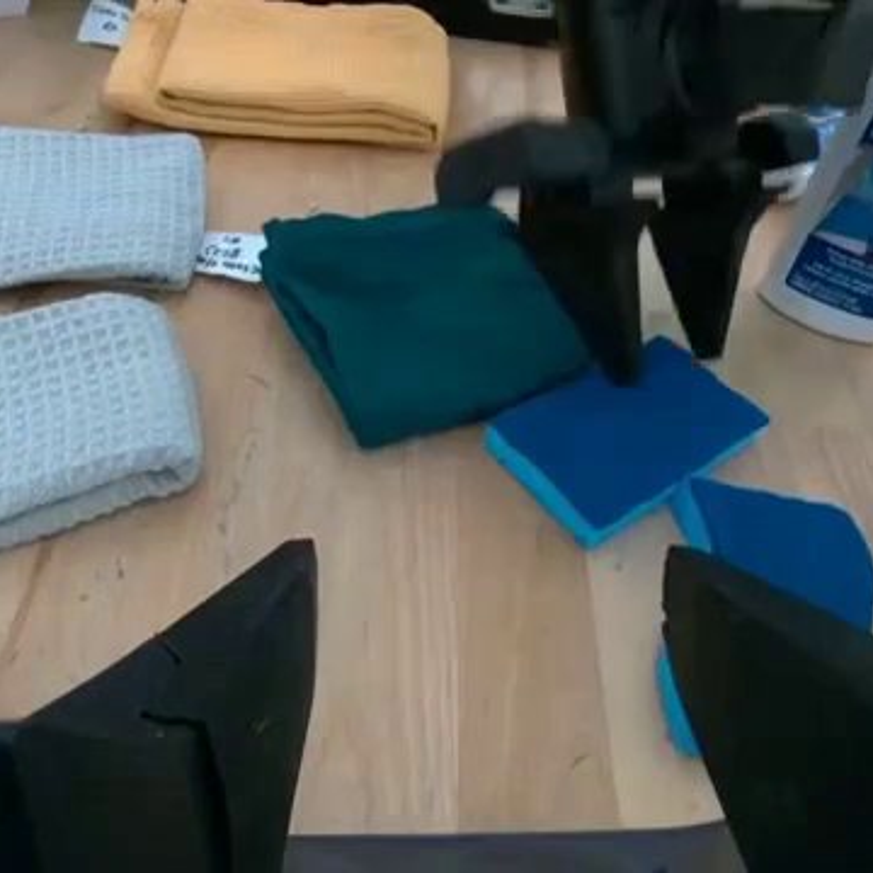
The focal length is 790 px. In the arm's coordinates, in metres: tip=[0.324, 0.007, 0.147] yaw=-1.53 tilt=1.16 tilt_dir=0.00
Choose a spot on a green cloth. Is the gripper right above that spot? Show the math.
Green cloth: at (432, 328)
Where the gripper would land: (426, 836)
Offset right in the picture ~ 0.003 m
Offset up in the picture ~ 0.206 m
Picture right, in the arm's axes = (cos(yaw), sin(yaw)) = (cos(-1.53), sin(-1.53)) = (0.041, -0.999)
Picture up, in the arm's axes = (-sin(yaw), cos(yaw)) = (0.999, 0.041)
Move = offset right * picture right + offset up * picture up = 0.003 * (0.041, -0.999) + 0.206 * (0.999, 0.041) = (0.206, 0.005) m
New position = tip + move = (0.324, 0.007) + (0.206, 0.005) = (0.530, 0.012) m
Distance to move = sqrt(0.206**2 + 0.005**2) = 0.206 m
Lined up (within 0.02 m)? 0.206 >= 0.02, so no
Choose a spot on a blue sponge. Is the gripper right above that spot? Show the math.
Blue sponge: at (600, 444)
Where the gripper would land: (426, 836)
Offset right in the picture ~ 0.070 m
Offset up in the picture ~ 0.155 m
Picture right, in the arm's axes = (cos(yaw), sin(yaw)) = (cos(-1.53), sin(-1.53)) = (0.041, -0.999)
Picture up, in the arm's axes = (-sin(yaw), cos(yaw)) = (0.999, 0.041)
Move = offset right * picture right + offset up * picture up = 0.070 * (0.041, -0.999) + 0.155 * (0.999, 0.041) = (0.158, -0.064) m
New position = tip + move = (0.324, 0.007) + (0.158, -0.064) = (0.482, -0.057) m
Distance to move = sqrt(0.158**2 + (-0.064)**2) = 0.170 m
Lined up (within 0.02 m)? 0.170 >= 0.02, so no
